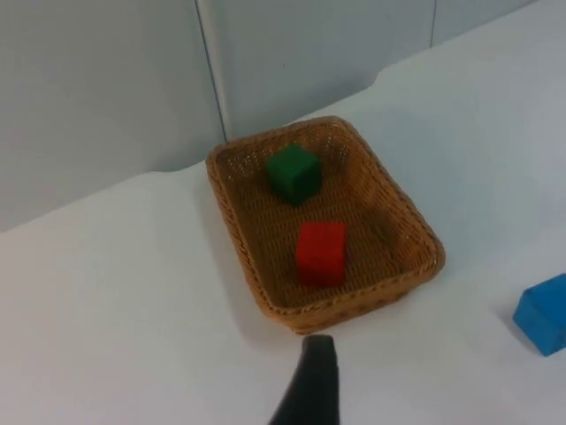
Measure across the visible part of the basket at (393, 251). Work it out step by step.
Physical span ≈ 19.5 cm
Edge pixels: (236, 250), (399, 189)
Apparent span = √((399 - 236)² + (250 - 189)²) = 174 px
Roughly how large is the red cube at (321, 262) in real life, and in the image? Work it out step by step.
Physical span ≈ 6.9 cm
Edge pixels: (321, 222), (321, 286)
Apparent span = 286 - 222 = 64 px
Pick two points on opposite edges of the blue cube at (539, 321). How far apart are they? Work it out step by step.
Physical span ≈ 6.5 cm
Edge pixels: (539, 283), (539, 351)
Apparent span = 351 - 283 = 68 px
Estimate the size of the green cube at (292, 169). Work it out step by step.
Physical span ≈ 6.9 cm
Edge pixels: (280, 150), (310, 196)
Apparent span = √((310 - 280)² + (196 - 150)²) = 55 px
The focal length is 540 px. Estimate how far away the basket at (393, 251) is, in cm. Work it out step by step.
Distance from the camera = focal length · physical span / apparent span = 540 · 19.5 / 174 = 60.5 cm
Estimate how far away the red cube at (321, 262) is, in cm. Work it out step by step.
Distance from the camera = focal length · physical span / apparent span = 540 · 6.9 / 64 = 58.2 cm
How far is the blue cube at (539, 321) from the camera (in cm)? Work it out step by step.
Distance from the camera = focal length · physical span / apparent span = 540 · 6.5 / 68 = 51.6 cm
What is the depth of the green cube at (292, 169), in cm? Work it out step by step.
Distance from the camera = focal length · physical span / apparent span = 540 · 6.9 / 55 = 67.7 cm
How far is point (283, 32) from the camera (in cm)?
75.7
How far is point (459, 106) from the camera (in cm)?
81.8
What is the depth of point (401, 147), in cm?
76.2
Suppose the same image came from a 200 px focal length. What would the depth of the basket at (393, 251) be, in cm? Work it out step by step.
Distance from the camera = focal length · physical span / apparent span = 200 · 19.5 / 174 = 22.4 cm
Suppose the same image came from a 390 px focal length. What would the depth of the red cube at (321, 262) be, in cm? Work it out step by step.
Distance from the camera = focal length · physical span / apparent span = 390 · 6.9 / 64 = 42.0 cm
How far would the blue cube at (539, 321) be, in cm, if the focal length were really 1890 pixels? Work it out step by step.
Distance from the camera = focal length · physical span / apparent span = 1890 · 6.5 / 68 = 180.7 cm
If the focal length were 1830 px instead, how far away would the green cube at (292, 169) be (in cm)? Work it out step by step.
Distance from the camera = focal length · physical span / apparent span = 1830 · 6.9 / 55 = 229.6 cm
